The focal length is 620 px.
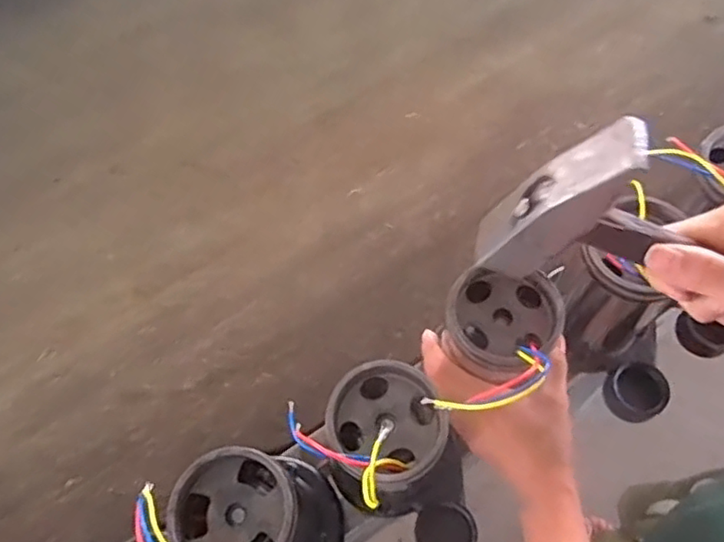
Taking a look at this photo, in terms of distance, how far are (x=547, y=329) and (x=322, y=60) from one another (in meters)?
0.554

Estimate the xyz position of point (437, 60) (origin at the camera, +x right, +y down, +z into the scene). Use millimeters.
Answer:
(109, -307, 888)

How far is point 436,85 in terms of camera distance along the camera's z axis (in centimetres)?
86.9

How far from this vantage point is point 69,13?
37.54 inches

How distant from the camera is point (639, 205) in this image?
50.8 cm

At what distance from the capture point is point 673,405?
1.311m

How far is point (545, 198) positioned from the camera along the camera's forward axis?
1.019 feet

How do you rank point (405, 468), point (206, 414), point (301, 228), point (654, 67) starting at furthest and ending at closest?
point (654, 67)
point (301, 228)
point (206, 414)
point (405, 468)

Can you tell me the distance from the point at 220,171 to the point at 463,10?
44.1 cm

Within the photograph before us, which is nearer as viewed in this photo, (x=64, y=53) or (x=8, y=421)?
(x=8, y=421)

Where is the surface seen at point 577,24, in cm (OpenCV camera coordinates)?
(31.4, -36.0, 89.0)

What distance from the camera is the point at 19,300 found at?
752 mm

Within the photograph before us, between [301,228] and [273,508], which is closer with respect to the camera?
[273,508]

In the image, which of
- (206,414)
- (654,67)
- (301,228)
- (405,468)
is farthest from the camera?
(654,67)

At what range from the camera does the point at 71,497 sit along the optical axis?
64.0 cm

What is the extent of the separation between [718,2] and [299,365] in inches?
31.56

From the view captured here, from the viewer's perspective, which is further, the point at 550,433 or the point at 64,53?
the point at 64,53

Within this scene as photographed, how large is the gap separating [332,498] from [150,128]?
565 mm

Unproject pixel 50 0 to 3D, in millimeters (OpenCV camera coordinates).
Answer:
(-503, -437, 976)

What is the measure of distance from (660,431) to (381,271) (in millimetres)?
913

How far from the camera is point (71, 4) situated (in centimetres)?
96.4

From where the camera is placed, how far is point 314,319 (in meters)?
0.702

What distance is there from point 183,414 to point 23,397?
188 mm
